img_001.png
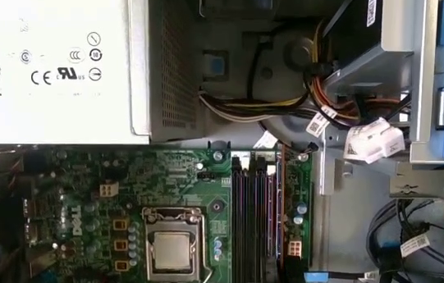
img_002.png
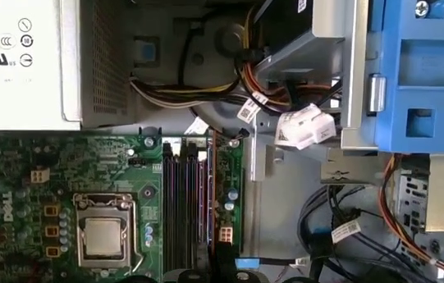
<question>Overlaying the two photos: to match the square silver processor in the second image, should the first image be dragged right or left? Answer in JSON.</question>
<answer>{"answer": "left"}</answer>
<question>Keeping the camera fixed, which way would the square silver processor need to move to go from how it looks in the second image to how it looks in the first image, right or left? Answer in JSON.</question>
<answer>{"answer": "right"}</answer>
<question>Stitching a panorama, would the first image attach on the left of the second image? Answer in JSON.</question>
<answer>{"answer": "yes"}</answer>
